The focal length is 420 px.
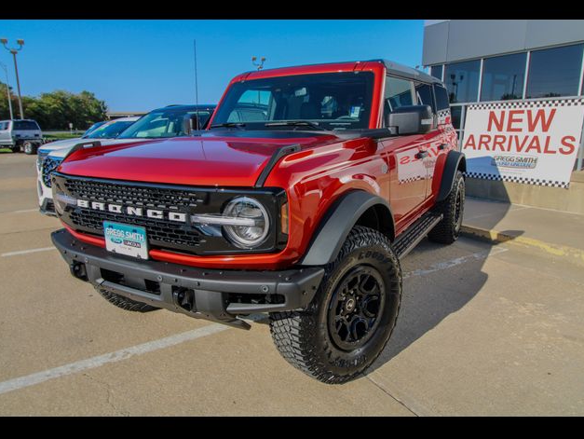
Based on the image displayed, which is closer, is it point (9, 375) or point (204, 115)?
point (9, 375)

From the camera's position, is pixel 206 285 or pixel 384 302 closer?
pixel 206 285

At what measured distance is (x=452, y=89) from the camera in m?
13.8

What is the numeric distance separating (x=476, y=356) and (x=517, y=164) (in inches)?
228

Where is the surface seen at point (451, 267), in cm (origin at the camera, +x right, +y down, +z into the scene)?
(172, 52, 454)

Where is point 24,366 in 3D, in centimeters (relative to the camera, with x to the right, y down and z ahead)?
(-172, 95, 273)

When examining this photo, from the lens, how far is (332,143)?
2.58 metres

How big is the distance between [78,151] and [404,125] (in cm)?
228

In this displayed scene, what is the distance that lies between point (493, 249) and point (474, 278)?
1.27m

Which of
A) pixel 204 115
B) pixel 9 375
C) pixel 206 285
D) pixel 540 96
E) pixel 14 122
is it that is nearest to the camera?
pixel 206 285

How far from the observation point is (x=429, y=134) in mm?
4220

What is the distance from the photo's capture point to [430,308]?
11.6 ft

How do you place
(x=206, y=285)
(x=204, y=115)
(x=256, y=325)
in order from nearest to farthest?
(x=206, y=285) < (x=256, y=325) < (x=204, y=115)

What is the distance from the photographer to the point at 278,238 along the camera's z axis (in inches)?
81.6

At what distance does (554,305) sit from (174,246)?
325 cm

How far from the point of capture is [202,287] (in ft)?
6.82

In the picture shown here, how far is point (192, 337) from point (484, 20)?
13.1 m

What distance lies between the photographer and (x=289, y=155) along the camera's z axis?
221cm

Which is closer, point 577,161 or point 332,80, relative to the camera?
point 332,80

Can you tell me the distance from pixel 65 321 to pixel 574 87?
12416 millimetres

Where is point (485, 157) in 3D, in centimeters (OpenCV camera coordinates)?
(371, -120, 805)

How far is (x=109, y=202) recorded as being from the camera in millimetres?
2455

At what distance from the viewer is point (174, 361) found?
9.18ft
